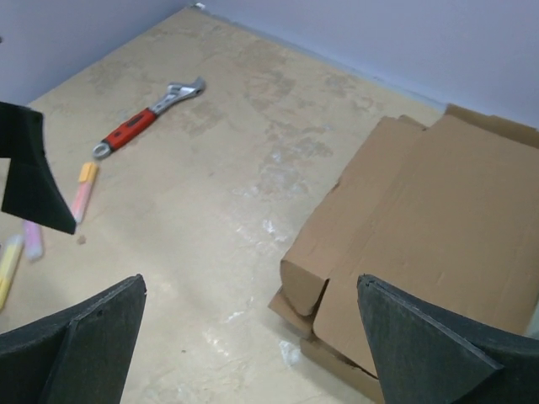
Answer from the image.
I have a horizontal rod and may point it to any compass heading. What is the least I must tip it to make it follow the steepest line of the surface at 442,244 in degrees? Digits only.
3
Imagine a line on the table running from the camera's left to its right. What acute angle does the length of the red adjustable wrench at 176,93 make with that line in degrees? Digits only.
44
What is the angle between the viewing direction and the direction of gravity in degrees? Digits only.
36
